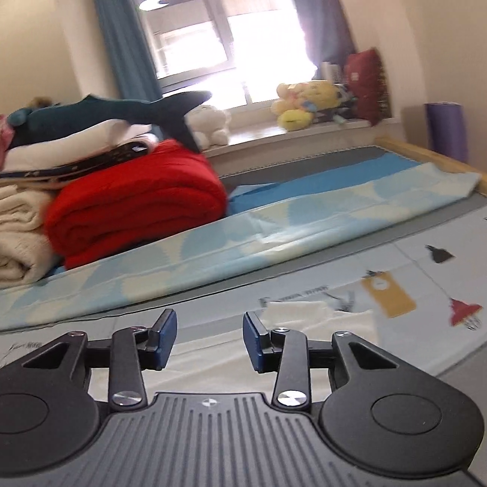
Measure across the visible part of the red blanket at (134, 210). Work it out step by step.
Actual span ≈ 25.1 cm
Edge pixels: (119, 164), (145, 242)
Span in pixels = √((145 − 119)² + (242 − 164)²) = 82 px
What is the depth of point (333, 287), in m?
0.465
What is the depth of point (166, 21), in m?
1.610
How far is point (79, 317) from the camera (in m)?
0.609
